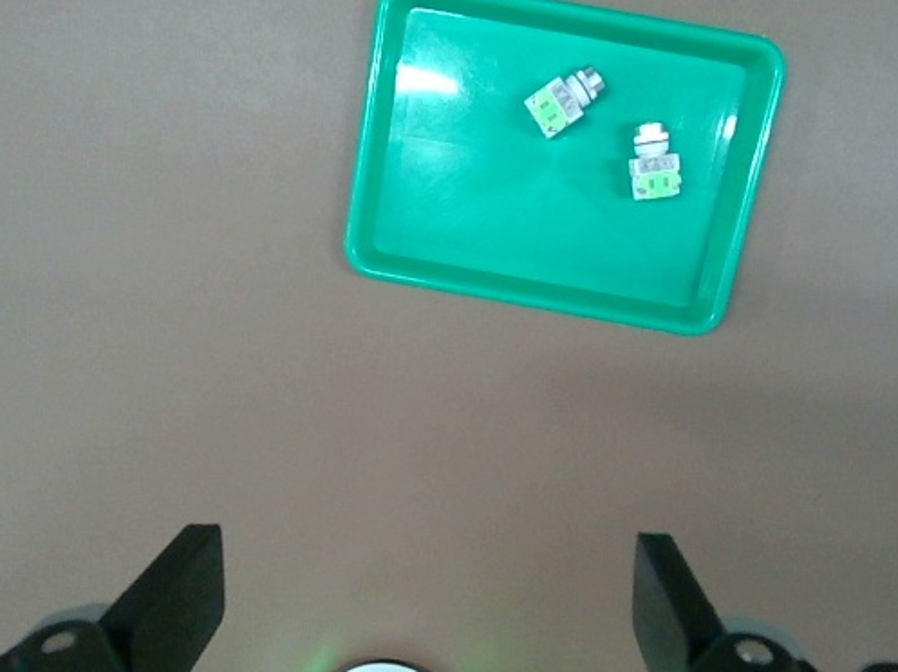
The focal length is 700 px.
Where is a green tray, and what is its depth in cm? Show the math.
Location: (470, 212)
Edges: (362, 122), (756, 191)
Apparent span = √((756 - 362)² + (191 - 122)²) = 400 px
True span ≈ 33.5 cm
Distance = focal length × true span / apparent span = 700 × 33.5 / 400 = 58.6 cm
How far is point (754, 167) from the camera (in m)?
0.58
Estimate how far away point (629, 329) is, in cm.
64.1
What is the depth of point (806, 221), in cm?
61.4
